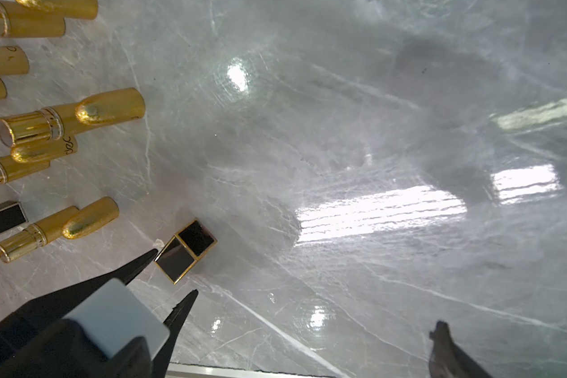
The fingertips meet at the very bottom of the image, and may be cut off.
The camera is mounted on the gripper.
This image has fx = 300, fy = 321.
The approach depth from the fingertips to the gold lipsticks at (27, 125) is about 10 cm.
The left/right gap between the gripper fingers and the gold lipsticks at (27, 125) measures 15 cm to the left.
